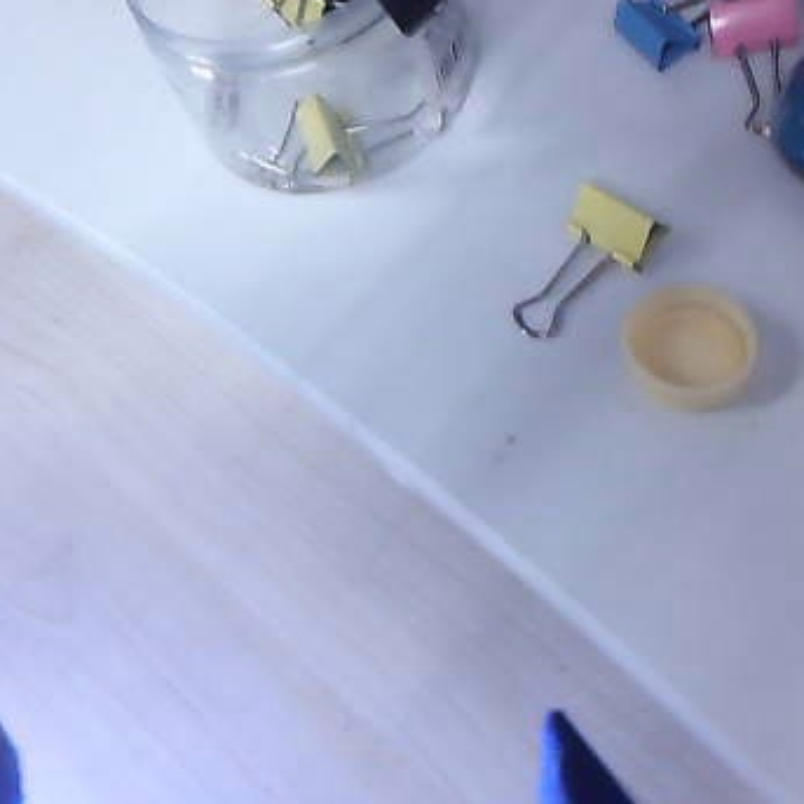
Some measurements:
how far forward along the gripper's pointing direction is the clip located at (603, 223) relative to the finger tips
In centimetres, please.
Answer: 21.5 centimetres
Q: lateral offset of the clip located at (603, 223) from the end effector's fingertips. In centimetres, please.
Answer: Right: 6.7 centimetres
